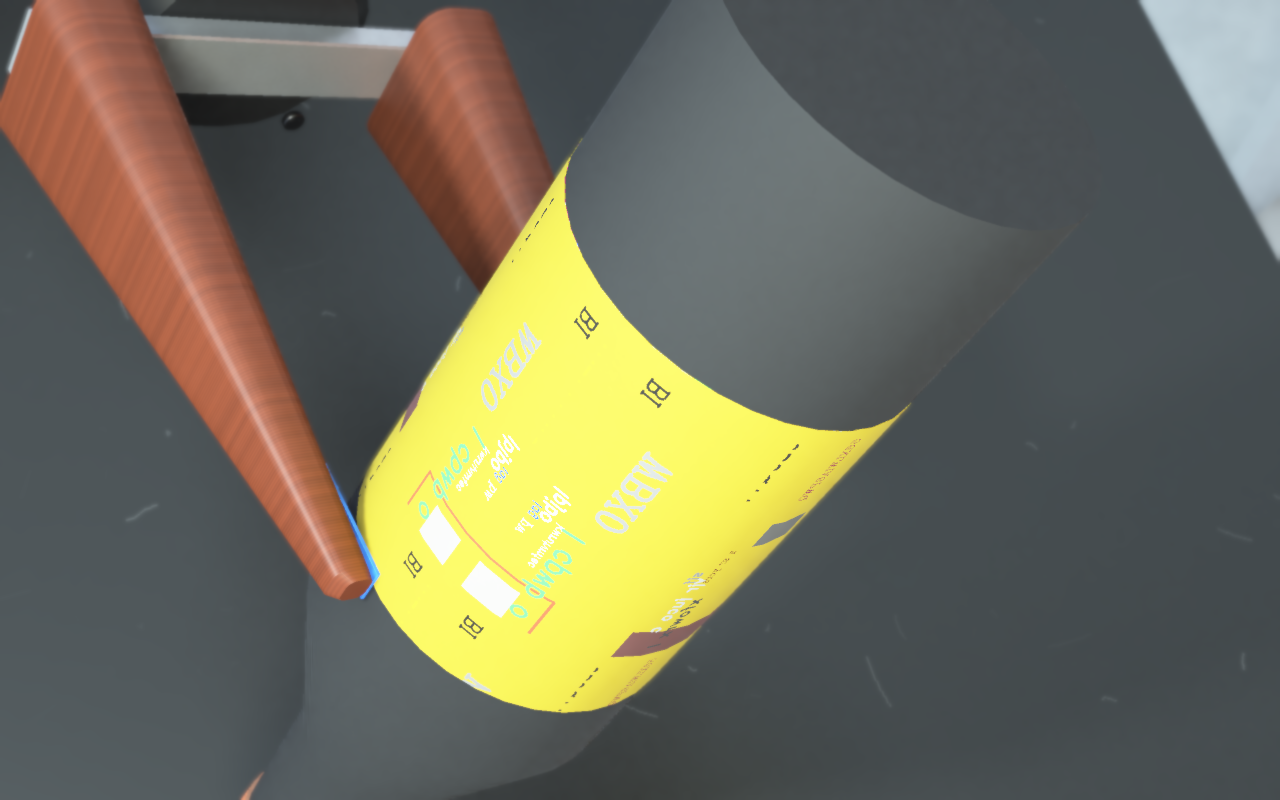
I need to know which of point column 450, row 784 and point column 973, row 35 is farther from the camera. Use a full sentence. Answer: Given point column 450, row 784 and point column 973, row 35, the farther one from the lens is point column 450, row 784.
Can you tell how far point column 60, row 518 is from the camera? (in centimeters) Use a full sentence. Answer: Point column 60, row 518 has a depth from the camera of 43.8 centimetres.
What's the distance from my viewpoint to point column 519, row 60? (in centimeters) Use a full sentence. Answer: The distance between the lens and point column 519, row 60 is 50.2 centimetres.
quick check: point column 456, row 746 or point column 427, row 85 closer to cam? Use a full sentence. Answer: In this photo, of point column 456, row 746 and point column 427, row 85, the one closer to the camera is point column 456, row 746.
